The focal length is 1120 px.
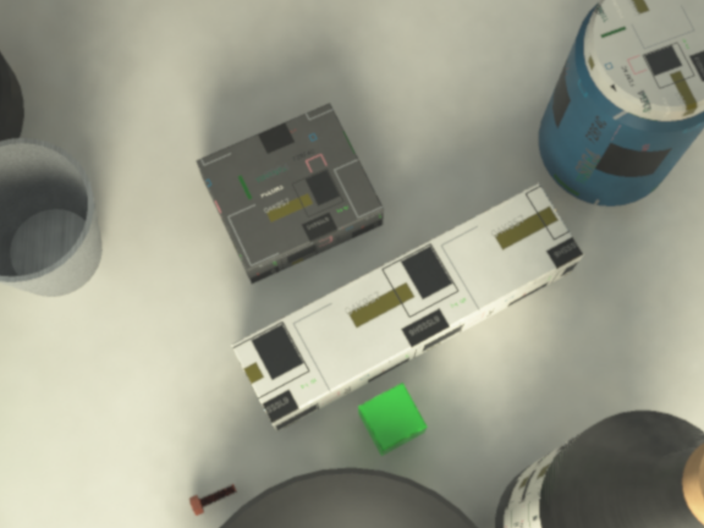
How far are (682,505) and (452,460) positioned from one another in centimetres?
28.4

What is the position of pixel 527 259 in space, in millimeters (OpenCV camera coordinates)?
(97, -2, 621)

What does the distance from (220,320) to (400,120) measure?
164mm

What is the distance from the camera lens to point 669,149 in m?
0.581

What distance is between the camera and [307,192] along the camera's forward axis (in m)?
0.641

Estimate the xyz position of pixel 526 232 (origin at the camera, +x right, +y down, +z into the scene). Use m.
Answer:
(0.097, -0.017, 0.626)

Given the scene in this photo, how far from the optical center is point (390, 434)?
23.87 inches

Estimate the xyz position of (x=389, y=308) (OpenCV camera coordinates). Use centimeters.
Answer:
(2.0, 2.4, 61.4)

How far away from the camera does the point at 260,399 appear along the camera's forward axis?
600mm

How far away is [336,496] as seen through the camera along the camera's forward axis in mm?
598

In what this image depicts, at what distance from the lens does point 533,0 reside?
708 mm

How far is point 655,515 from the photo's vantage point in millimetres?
381

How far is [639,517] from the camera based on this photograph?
1.291ft

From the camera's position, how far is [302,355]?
607mm
